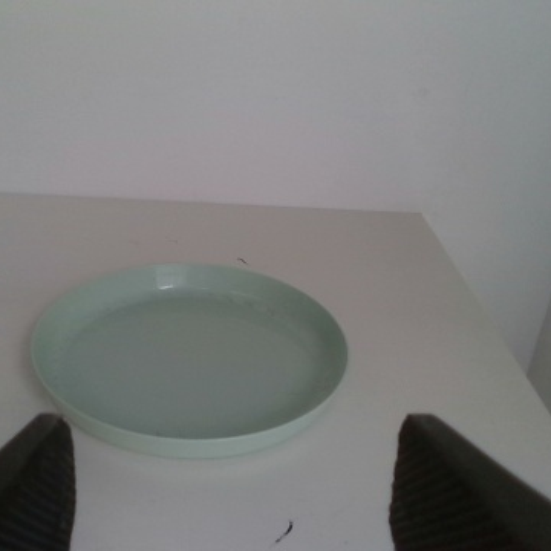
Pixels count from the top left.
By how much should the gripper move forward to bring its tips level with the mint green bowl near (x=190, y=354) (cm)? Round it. 28 cm ahead.
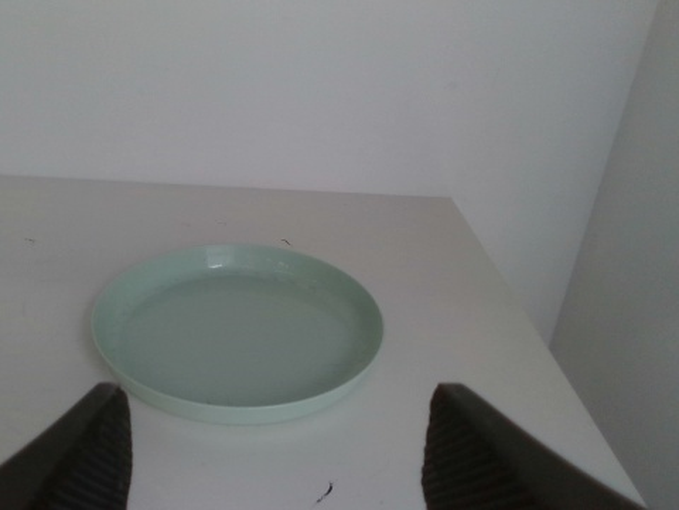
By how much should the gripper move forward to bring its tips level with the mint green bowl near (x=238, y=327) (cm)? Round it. 28 cm ahead.
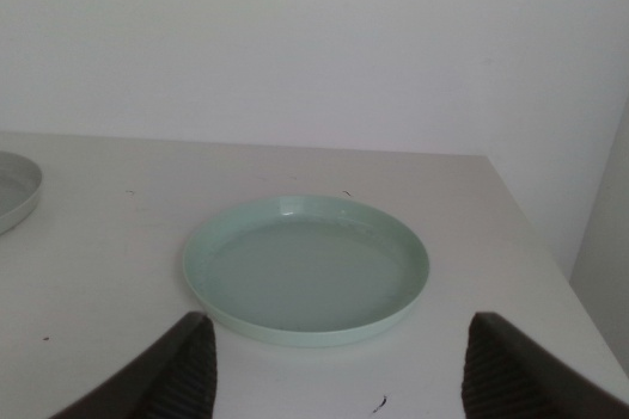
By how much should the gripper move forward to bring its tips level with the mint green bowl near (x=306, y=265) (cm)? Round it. 28 cm ahead.
